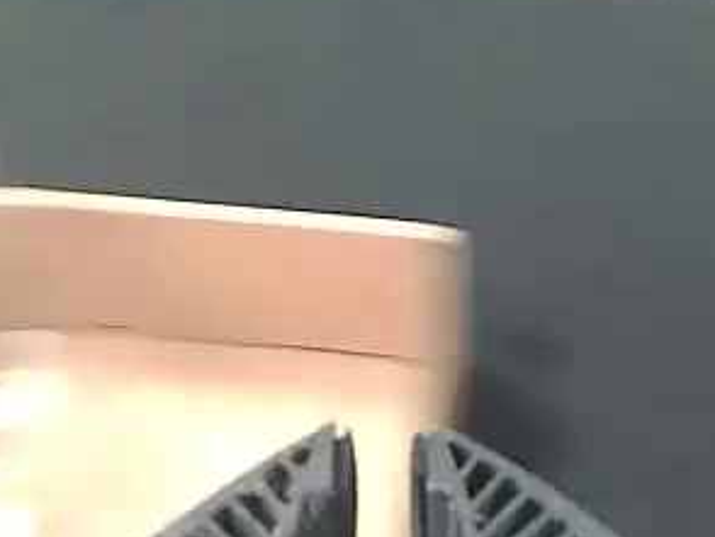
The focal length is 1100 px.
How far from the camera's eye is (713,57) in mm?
362

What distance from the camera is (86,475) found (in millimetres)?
296

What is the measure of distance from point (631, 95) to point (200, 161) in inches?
5.61

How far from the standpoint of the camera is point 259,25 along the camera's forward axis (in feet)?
1.33

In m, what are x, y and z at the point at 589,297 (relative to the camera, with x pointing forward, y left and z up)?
(0.309, -0.066, -0.008)

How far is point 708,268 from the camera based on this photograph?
12.16 inches

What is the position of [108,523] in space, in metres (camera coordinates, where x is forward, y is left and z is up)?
(0.286, 0.063, -0.065)

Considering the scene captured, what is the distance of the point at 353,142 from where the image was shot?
36.1cm

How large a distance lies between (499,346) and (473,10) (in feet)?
0.48

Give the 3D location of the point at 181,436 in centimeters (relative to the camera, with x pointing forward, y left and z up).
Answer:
(30.0, 4.7, -4.5)

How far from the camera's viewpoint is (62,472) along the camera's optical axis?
298 millimetres

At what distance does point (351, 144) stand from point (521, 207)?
0.204 feet

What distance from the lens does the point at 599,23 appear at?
1.250 ft

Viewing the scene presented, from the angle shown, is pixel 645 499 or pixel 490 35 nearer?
pixel 645 499

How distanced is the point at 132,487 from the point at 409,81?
0.17 metres

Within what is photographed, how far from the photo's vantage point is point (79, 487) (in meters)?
0.29

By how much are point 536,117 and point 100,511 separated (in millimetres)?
179

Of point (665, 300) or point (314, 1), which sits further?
point (314, 1)

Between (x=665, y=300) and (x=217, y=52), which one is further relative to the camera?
(x=217, y=52)

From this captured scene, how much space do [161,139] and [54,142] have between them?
0.118 ft

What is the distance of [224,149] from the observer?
0.37m
